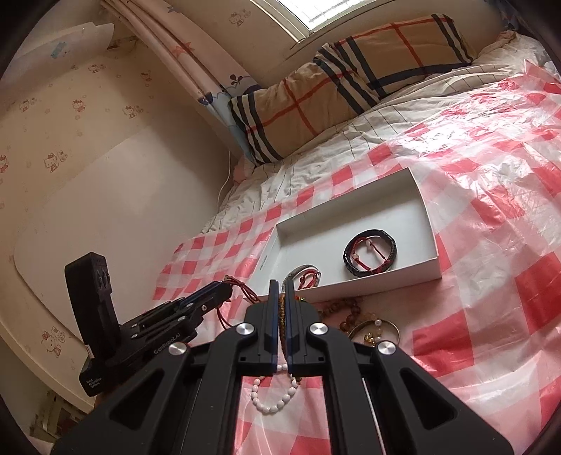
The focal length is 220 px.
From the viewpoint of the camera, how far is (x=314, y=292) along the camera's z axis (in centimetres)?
25.9

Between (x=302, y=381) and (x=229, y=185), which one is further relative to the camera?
(x=229, y=185)

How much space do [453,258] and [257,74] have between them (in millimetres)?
1177

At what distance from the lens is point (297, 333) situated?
8.1cm

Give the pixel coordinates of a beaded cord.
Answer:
(281, 315)

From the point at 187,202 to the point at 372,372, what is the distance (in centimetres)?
108.0

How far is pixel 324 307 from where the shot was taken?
10.37 inches

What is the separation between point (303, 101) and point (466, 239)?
0.831 metres

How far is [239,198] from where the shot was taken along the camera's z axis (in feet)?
3.104

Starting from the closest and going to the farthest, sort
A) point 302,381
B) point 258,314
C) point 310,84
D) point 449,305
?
point 258,314 < point 449,305 < point 302,381 < point 310,84

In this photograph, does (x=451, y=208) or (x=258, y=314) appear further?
(x=451, y=208)

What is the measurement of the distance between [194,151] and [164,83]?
627mm

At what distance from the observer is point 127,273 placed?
0.686 m

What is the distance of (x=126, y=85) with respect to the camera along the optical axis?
0.809 meters

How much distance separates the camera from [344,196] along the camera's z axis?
0.359 meters

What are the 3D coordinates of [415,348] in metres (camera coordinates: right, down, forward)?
(0.124, 0.105, 0.151)

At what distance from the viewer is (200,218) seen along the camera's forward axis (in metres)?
1.032

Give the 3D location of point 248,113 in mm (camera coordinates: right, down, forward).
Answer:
(-157, -575, 896)
